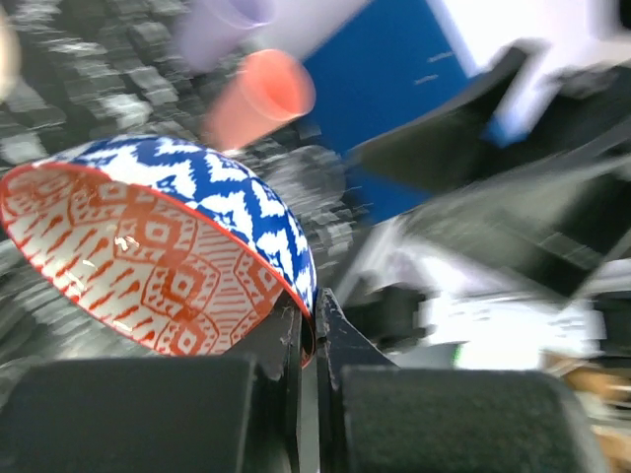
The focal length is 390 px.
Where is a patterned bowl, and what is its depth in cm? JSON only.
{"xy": [154, 231], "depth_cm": 16.5}
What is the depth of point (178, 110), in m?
0.497
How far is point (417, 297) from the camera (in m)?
0.505
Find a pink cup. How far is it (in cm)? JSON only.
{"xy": [270, 93], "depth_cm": 47.8}
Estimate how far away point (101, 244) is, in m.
0.160
